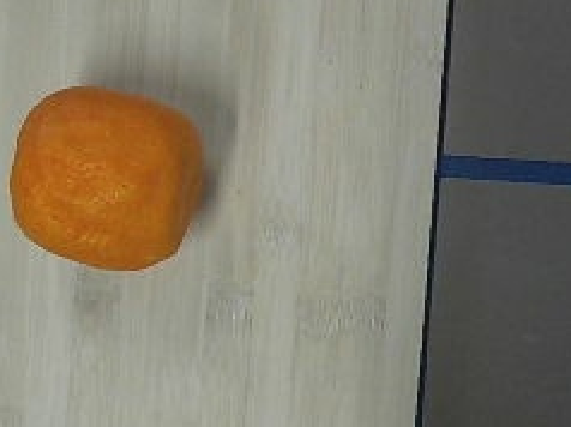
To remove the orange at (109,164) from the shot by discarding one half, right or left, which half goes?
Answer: Left.
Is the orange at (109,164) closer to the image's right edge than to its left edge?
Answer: No.
